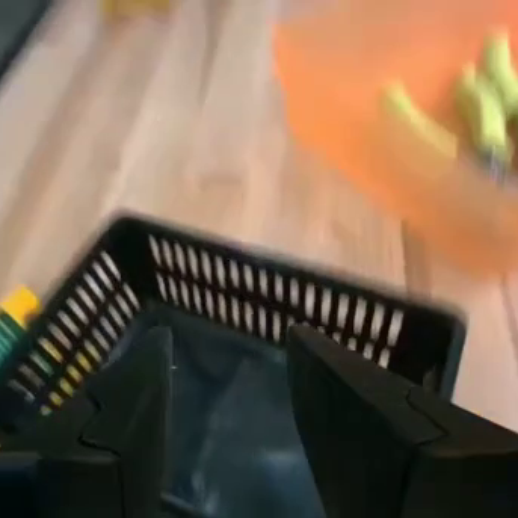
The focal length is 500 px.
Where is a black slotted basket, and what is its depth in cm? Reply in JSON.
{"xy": [157, 277], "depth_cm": 24.8}
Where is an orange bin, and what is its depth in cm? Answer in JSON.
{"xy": [352, 44], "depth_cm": 38.1}
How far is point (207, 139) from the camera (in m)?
0.34
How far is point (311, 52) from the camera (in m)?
0.39
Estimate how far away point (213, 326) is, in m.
0.25
